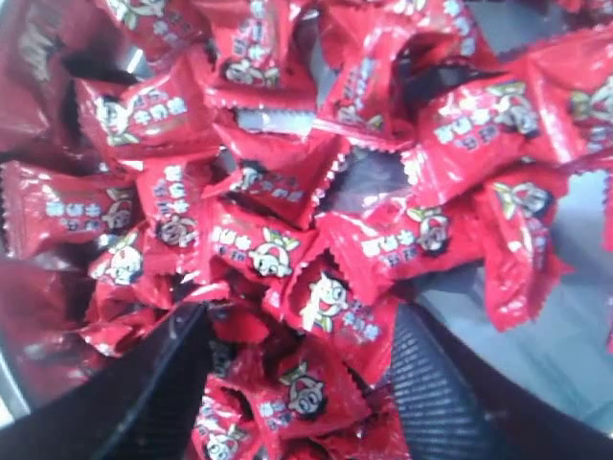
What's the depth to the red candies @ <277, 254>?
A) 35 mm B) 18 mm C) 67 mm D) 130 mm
D) 130 mm
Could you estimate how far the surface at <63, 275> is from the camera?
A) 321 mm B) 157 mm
B) 157 mm
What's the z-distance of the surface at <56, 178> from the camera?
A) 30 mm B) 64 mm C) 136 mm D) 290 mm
C) 136 mm
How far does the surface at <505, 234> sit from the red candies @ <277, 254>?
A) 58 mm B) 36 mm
A) 58 mm
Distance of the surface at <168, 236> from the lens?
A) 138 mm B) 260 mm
A) 138 mm
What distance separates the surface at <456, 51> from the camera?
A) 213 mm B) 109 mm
B) 109 mm
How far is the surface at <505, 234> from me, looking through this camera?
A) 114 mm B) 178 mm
A) 114 mm
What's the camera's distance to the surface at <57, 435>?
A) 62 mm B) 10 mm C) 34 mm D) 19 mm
A) 62 mm
